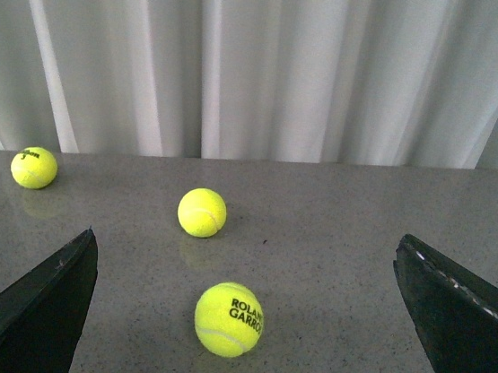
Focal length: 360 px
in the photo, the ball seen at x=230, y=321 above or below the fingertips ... Below.
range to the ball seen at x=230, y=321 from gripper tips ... 259 millimeters.
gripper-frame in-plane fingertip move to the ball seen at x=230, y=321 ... 9 millimeters to the right and 221 millimeters down.
